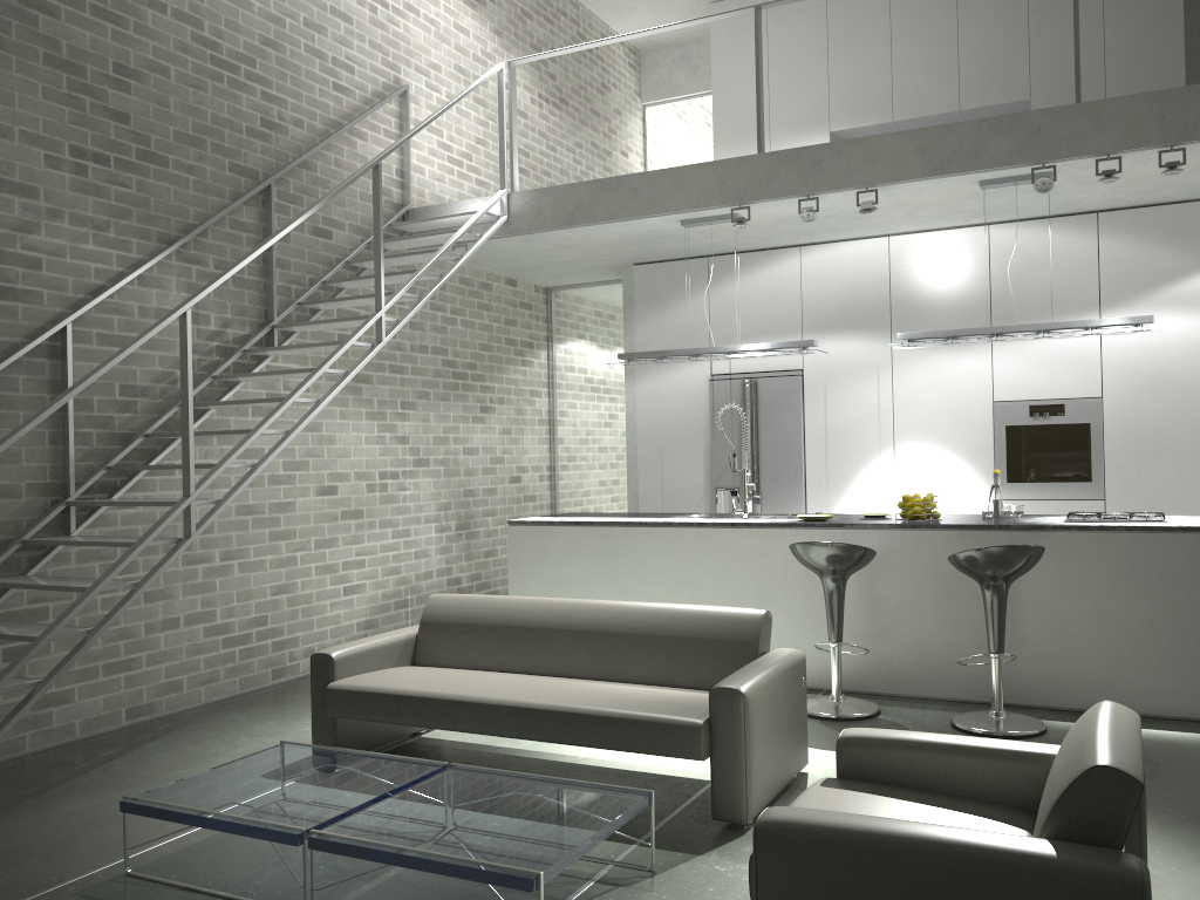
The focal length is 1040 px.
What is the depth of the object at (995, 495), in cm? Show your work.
Endpoints: (996, 468), (996, 522)
Actual span ≈ 31.9 cm
Apparent span = 522 - 468 = 54 px
Depth = focal length × actual span / apparent span = 1040 × 31.9 / 54 = 614.4 cm
